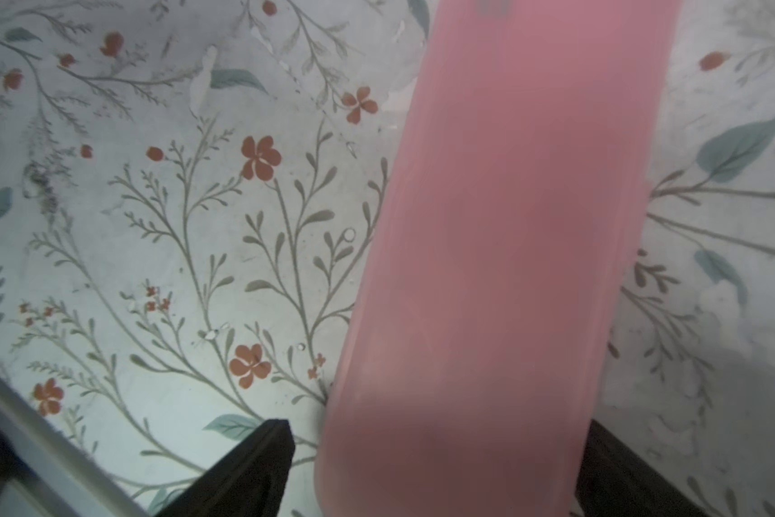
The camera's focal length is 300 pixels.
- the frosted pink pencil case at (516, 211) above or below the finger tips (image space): above
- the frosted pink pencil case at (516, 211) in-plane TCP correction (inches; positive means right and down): (1.2, -2.2)
